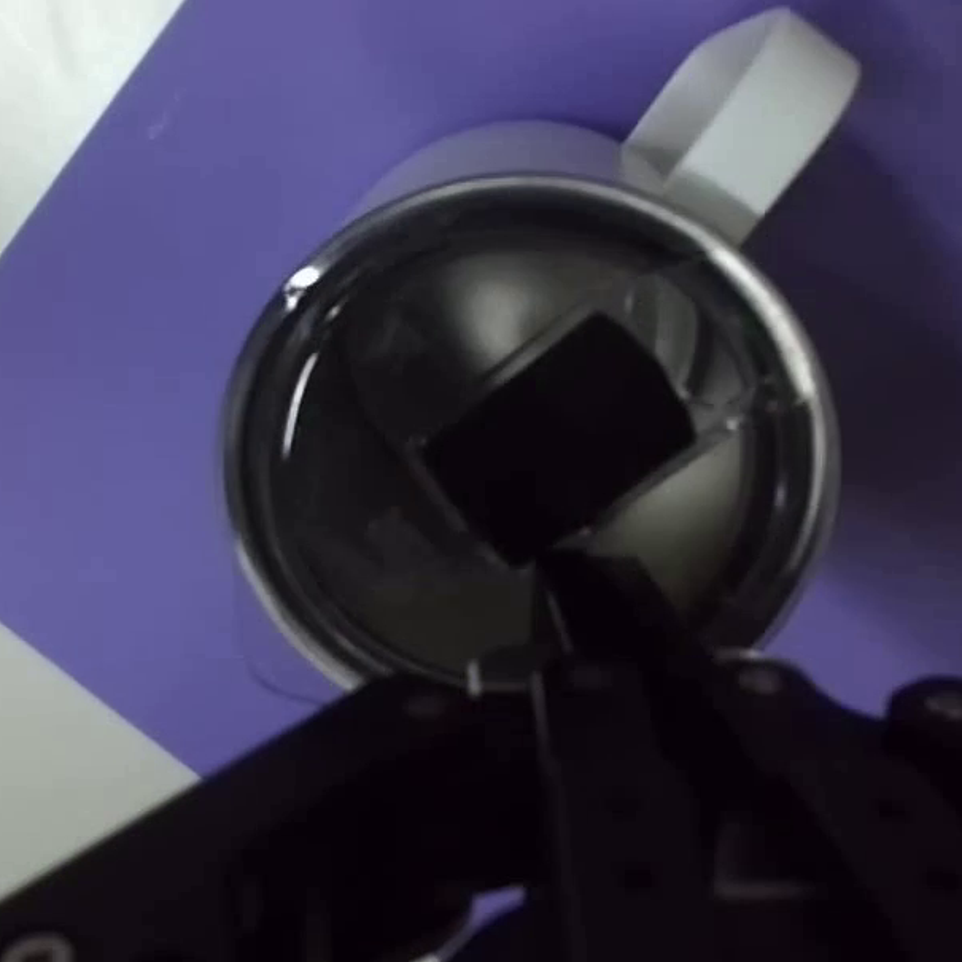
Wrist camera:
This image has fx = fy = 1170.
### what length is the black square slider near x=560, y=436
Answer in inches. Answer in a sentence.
Judging from the image, the black square slider near x=560, y=436 is about 1.4 inches long.

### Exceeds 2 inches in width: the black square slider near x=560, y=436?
No.

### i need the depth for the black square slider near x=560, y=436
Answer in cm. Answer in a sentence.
Along the camera's viewing axis, the black square slider near x=560, y=436 is 16.7 centimeters out.

